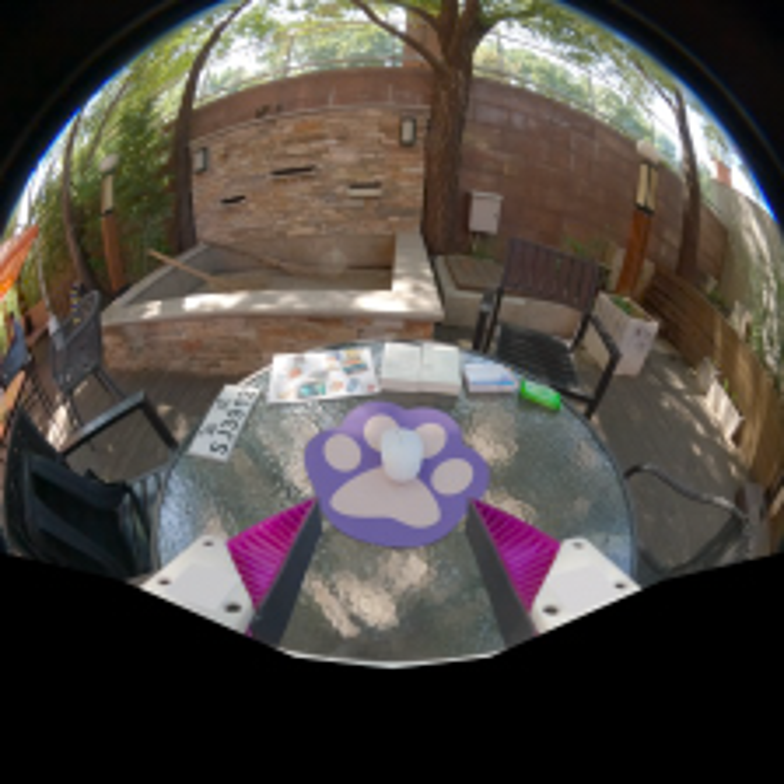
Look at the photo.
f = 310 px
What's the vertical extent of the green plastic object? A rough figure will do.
2 centimetres.

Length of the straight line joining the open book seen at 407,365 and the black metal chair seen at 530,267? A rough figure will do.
107 centimetres.

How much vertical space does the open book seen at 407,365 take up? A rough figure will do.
3 centimetres.

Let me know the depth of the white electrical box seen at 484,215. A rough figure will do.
269 centimetres.

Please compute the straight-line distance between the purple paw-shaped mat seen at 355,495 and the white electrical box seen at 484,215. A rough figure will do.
318 centimetres.

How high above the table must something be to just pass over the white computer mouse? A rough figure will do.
4 centimetres.

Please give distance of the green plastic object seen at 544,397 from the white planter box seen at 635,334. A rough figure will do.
191 centimetres.

